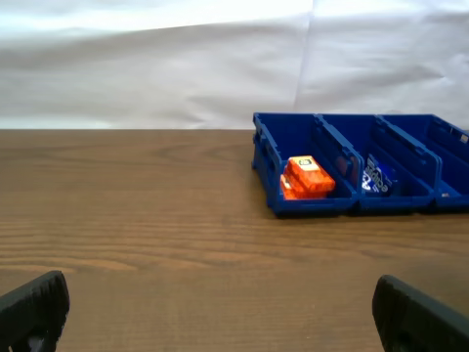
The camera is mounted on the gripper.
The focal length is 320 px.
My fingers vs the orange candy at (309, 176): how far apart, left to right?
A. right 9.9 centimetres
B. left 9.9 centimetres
A
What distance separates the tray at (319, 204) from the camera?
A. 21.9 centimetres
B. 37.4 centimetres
B
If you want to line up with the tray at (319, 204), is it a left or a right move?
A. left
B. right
B
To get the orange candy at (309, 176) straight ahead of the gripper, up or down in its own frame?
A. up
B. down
B
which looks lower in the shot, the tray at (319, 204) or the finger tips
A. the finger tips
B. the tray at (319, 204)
A
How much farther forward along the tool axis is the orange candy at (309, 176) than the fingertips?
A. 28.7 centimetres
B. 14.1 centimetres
A
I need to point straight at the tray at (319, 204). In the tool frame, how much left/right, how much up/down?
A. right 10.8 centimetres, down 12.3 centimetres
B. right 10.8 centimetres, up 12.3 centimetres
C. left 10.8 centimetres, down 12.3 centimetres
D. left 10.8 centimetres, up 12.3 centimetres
A
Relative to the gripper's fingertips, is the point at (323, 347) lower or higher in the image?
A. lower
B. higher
A
